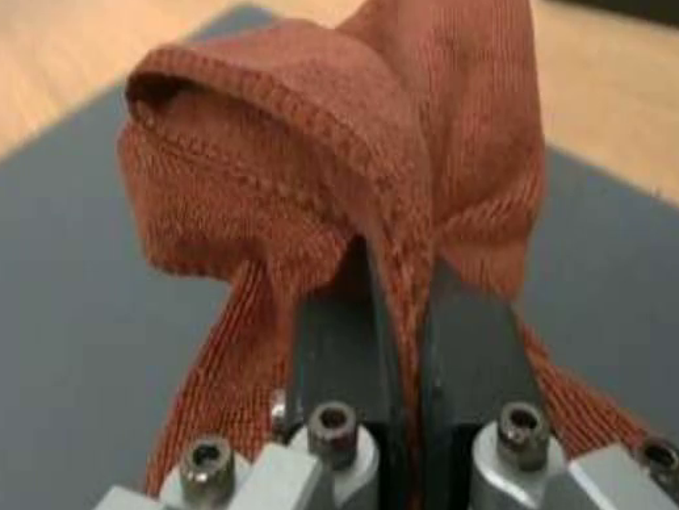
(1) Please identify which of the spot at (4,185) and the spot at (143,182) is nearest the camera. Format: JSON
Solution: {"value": "spot at (143,182)"}
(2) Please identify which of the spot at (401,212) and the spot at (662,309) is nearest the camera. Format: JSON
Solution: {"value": "spot at (401,212)"}
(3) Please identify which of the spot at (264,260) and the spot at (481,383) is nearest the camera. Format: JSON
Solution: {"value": "spot at (481,383)"}
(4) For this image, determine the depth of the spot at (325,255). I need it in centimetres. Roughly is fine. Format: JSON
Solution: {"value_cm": 14}
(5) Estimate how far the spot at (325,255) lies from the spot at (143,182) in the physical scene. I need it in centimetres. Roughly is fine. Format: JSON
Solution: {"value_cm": 5}
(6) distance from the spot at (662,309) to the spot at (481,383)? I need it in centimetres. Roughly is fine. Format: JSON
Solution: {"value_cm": 18}
